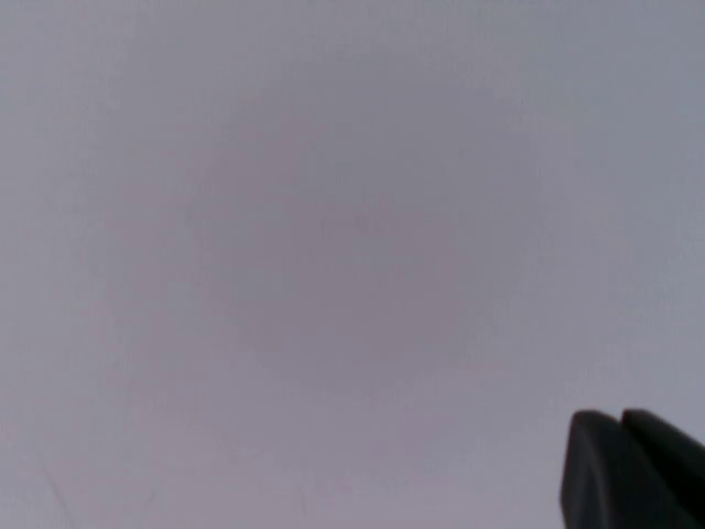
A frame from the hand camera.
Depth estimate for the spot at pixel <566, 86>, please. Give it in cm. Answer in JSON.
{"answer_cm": 36.0}
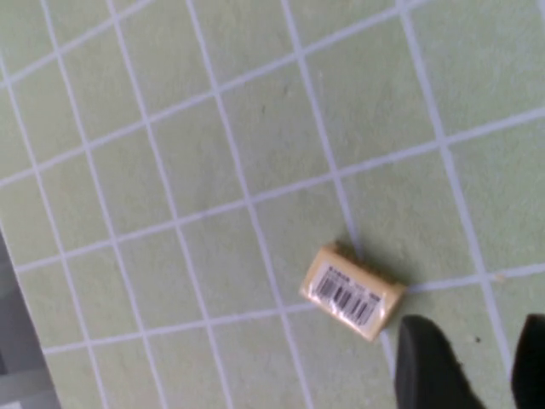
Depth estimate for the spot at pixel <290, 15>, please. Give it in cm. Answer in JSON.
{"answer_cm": 19.8}
